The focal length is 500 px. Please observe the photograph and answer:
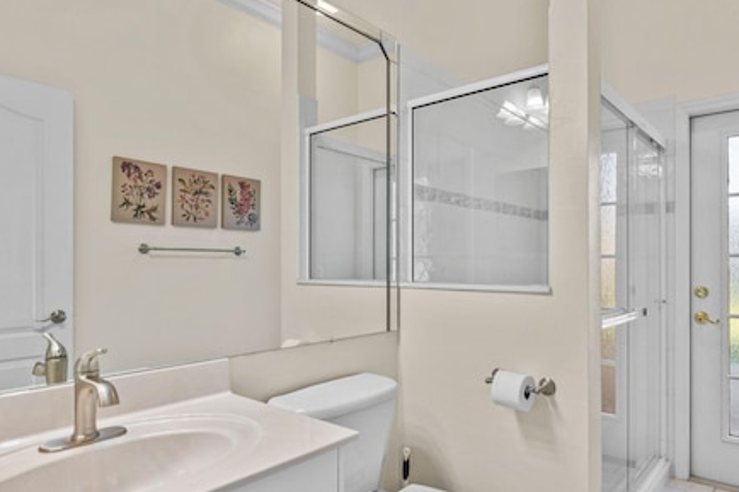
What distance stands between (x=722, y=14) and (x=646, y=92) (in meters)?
0.49

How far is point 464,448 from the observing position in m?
1.80

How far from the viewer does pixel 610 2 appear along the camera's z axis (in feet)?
9.27

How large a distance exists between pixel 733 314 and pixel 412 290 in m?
1.76

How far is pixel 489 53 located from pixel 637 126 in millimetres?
922

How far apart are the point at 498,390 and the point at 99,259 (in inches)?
47.7

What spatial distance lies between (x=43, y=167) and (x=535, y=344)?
1436 millimetres

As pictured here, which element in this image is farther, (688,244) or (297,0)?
(688,244)

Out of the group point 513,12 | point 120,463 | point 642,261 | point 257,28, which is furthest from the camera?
point 513,12

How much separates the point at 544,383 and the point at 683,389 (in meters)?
1.46

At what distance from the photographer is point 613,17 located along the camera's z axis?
280 cm

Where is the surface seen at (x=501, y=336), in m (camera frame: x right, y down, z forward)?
(0.47, 0.32, 1.70)

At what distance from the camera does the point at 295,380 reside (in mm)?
1637

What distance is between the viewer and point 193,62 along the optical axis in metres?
1.45

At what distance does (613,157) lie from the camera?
2027mm

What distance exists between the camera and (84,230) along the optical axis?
1.24m

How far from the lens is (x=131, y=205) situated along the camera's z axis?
132 centimetres

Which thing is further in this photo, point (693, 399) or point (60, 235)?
point (693, 399)

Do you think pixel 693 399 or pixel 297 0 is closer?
pixel 297 0

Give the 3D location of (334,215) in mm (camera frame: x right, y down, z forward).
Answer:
(-123, -112, 1906)

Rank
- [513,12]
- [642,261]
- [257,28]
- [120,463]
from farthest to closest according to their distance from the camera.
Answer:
[513,12] → [642,261] → [257,28] → [120,463]

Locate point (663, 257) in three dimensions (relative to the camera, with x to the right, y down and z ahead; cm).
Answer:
(159, 6, 253)

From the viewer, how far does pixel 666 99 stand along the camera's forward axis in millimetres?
2572
